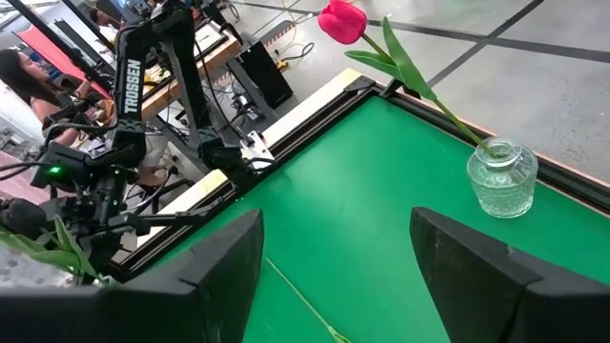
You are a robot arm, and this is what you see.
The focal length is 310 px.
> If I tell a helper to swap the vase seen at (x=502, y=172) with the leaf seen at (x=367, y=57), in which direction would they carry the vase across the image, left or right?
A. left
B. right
A.
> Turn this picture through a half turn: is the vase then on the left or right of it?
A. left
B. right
A.
